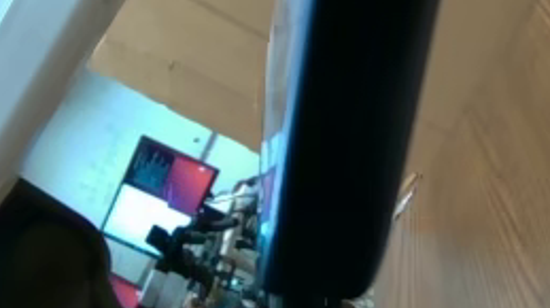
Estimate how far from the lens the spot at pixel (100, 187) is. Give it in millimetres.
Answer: around 3970 millimetres
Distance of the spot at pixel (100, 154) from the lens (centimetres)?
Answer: around 396.6 centimetres
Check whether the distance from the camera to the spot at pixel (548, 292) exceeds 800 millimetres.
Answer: no
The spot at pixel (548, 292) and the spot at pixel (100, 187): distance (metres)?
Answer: around 3.670 metres
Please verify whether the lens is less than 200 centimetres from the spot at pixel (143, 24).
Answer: yes
